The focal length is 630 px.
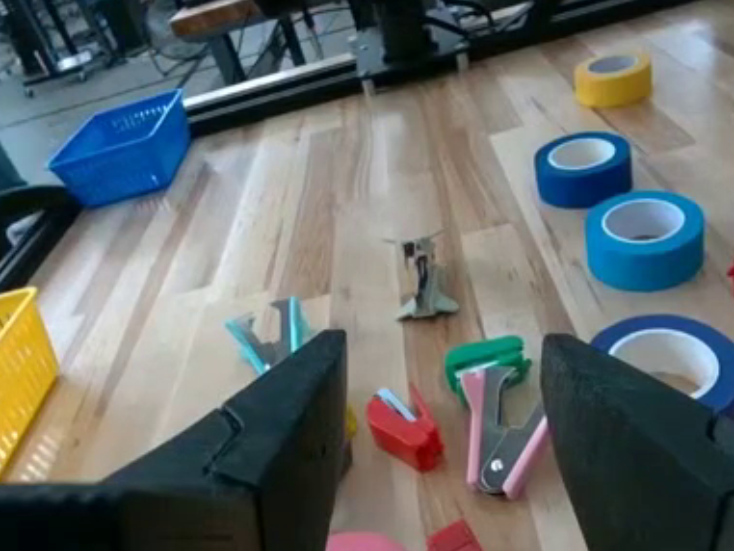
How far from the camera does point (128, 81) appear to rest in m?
4.419

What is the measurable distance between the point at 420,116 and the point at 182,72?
4.152 meters

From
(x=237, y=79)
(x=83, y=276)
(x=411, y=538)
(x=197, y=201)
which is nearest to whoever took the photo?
(x=411, y=538)

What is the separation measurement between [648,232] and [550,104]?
0.239 meters

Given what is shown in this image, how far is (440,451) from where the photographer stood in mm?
272

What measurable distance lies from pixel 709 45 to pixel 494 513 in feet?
1.669

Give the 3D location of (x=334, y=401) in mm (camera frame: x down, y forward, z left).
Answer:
(18, 90, 5)

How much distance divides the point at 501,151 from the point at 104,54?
5025 mm

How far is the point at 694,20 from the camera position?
613 millimetres

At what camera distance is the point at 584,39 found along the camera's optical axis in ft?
2.145

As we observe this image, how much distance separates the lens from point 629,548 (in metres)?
0.076

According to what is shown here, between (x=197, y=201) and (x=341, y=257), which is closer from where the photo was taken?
(x=341, y=257)

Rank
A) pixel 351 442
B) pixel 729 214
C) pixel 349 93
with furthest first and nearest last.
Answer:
pixel 349 93, pixel 729 214, pixel 351 442

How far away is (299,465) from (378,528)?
19.9 centimetres

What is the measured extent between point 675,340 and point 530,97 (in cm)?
36.4

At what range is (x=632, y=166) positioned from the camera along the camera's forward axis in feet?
1.298

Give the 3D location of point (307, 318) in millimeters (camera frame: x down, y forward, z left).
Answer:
(26, 386, 36)

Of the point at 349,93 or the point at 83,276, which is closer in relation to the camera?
the point at 83,276

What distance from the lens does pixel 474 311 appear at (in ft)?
1.138

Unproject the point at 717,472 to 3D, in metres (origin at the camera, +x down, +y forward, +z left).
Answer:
(0.019, 0.060, -0.035)

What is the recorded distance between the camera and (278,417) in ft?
0.244

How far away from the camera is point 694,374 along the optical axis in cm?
25.3

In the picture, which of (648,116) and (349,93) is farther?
(349,93)
